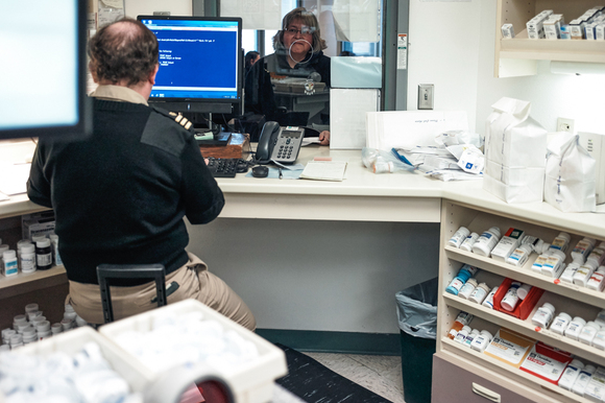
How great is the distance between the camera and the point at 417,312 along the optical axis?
2102mm

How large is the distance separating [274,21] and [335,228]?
96 centimetres

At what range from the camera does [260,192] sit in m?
1.92

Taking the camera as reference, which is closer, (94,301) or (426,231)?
(94,301)

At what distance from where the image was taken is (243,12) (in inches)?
97.2

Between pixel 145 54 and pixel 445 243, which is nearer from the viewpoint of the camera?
pixel 145 54

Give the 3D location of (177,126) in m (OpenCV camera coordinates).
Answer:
(-0.33, -0.20, 1.48)

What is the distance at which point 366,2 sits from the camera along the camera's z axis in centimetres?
244

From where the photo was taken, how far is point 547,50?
180 cm

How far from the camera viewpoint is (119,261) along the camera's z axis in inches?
60.0

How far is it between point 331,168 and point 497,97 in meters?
0.82

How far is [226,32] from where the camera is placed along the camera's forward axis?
7.21 ft

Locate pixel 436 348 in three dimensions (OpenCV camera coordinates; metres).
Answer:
(0.48, 0.52, 2.01)

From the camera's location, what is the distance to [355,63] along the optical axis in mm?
2479

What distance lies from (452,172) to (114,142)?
1149 millimetres

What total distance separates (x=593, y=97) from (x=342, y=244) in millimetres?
1175

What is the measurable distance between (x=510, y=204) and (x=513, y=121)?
24 cm

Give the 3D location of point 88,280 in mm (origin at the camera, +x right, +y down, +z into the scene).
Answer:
(-599, 220, 1563)

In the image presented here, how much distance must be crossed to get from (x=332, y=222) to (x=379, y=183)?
0.68 metres

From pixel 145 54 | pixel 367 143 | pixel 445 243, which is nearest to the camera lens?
pixel 145 54

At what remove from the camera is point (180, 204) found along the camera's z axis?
1.60 metres

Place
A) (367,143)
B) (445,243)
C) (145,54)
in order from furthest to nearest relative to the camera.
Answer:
1. (367,143)
2. (445,243)
3. (145,54)

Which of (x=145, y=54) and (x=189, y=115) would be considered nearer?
(x=145, y=54)
